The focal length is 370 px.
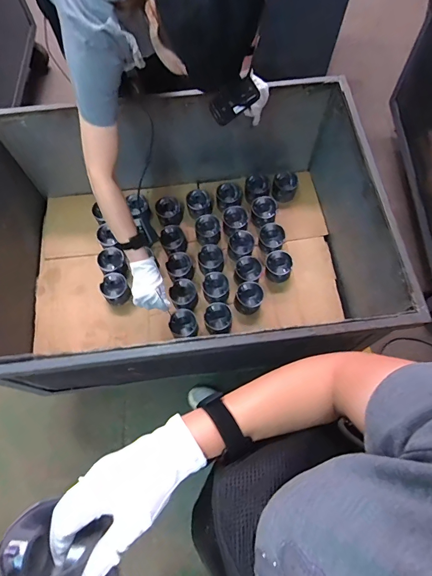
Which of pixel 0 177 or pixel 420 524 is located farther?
pixel 0 177

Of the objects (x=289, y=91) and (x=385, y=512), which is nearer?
(x=385, y=512)

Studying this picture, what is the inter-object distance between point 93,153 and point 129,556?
1.254 meters

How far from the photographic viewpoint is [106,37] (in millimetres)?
646

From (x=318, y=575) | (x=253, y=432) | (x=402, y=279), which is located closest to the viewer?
(x=318, y=575)

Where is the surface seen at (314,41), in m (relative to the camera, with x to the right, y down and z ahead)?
(0.423, -1.056, 1.567)

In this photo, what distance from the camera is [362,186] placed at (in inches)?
38.49

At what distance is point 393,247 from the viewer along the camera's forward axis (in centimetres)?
87.8

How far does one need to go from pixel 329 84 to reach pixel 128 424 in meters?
1.303

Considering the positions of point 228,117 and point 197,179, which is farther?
point 197,179

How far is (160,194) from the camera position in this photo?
1365 mm

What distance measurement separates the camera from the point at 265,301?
3.894ft

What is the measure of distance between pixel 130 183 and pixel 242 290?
52.8cm

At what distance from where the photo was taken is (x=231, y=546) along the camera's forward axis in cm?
30.0

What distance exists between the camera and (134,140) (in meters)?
1.129

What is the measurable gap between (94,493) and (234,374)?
89.0 centimetres

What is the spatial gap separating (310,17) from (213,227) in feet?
3.377

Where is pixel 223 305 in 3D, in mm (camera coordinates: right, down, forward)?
(22, 53, 1142)

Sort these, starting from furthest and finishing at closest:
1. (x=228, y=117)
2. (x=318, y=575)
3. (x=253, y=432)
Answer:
(x=228, y=117)
(x=253, y=432)
(x=318, y=575)

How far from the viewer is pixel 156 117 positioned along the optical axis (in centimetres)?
114.1

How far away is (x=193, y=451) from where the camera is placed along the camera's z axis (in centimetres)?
35.4

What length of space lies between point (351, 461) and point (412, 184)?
1.466 meters

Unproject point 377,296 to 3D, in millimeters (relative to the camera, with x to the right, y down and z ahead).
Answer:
(436, 22, 985)
